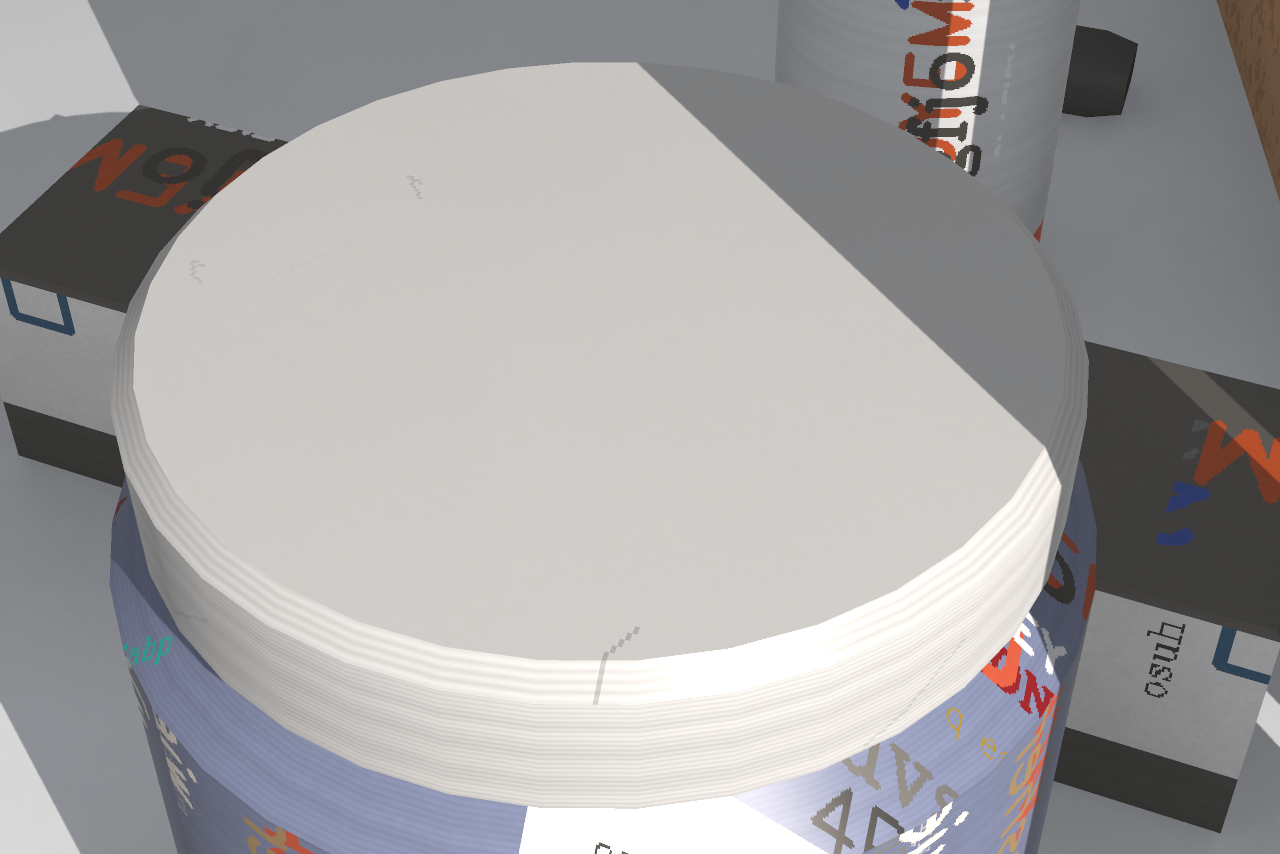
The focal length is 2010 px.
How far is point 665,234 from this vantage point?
0.536 feet

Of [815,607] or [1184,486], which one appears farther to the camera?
[1184,486]

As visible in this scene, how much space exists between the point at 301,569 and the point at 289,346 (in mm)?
24

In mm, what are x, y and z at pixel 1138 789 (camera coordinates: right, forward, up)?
(63, 255, -46)

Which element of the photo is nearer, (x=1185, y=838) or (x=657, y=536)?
(x=657, y=536)

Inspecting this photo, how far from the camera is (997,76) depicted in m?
0.292

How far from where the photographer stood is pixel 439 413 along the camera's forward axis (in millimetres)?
147

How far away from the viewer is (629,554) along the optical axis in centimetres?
13.7

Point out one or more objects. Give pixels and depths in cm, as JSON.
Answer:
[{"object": "jar", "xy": [603, 484], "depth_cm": 14.2}]

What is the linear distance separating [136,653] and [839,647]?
2.25 inches

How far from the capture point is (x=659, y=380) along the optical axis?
0.492 ft

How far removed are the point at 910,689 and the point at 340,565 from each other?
0.040m

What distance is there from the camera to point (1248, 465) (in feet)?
0.821

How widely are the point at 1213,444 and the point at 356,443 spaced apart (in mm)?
142

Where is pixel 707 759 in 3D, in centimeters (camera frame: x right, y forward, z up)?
(0.5, 13.5, -2.2)

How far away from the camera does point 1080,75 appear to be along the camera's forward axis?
368 millimetres

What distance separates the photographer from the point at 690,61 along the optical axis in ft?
1.276

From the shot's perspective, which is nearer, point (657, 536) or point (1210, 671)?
point (657, 536)
